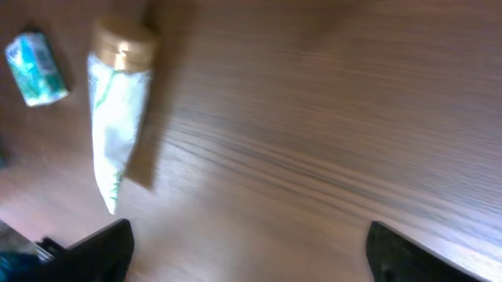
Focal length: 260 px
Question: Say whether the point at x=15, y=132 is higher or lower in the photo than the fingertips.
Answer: higher

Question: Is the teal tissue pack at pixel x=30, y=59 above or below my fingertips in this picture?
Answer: above

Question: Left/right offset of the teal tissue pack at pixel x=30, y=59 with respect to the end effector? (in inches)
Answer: 10.5 left

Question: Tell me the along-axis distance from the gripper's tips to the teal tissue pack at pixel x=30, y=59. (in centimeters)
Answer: 24.4

